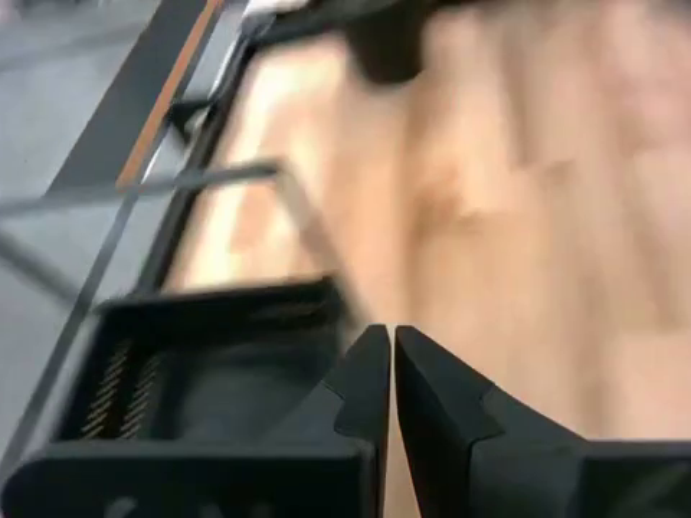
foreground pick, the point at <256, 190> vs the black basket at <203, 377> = The black basket at <203, 377>.
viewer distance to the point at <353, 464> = 3 centimetres.
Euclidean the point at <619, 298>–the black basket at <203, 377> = 29 centimetres.
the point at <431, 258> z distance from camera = 36 centimetres.
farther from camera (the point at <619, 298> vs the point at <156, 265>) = The point at <156, 265>.
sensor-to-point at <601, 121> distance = 38 centimetres.
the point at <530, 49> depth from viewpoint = 45 centimetres.
